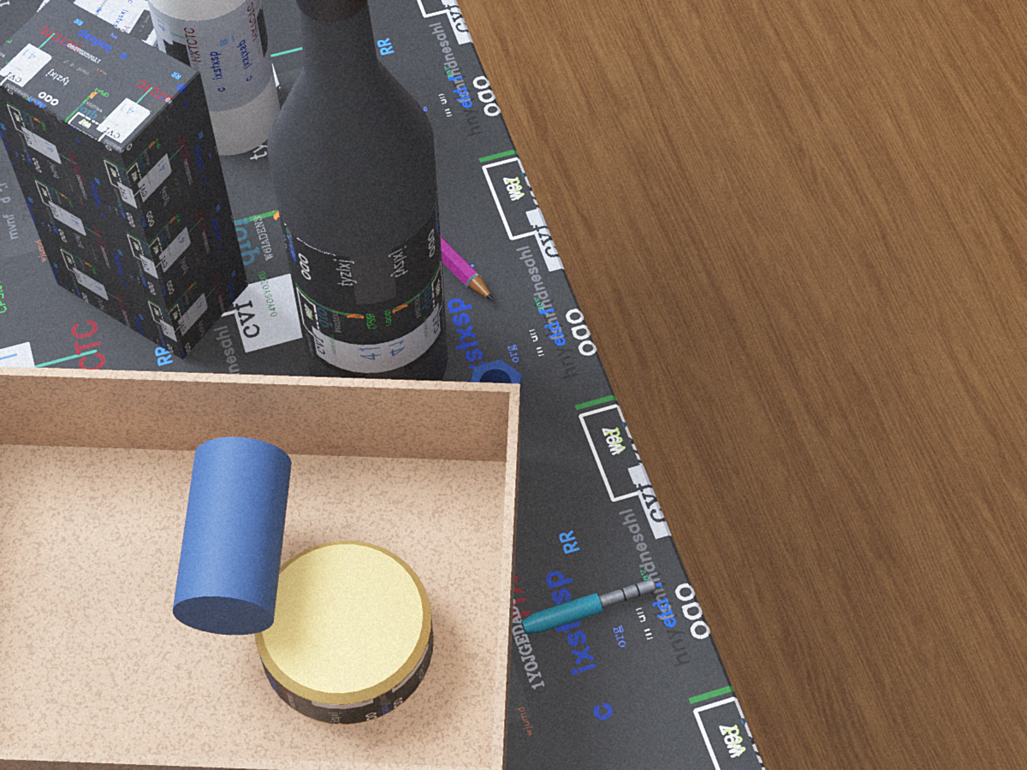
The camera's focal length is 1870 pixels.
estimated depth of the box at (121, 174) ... 34.3 inches
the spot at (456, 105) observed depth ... 43.3 inches
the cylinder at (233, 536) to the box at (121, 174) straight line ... 7.0 inches
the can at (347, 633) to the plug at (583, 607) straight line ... 4.7 inches
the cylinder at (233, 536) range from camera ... 34.1 inches
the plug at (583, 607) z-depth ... 36.4 inches
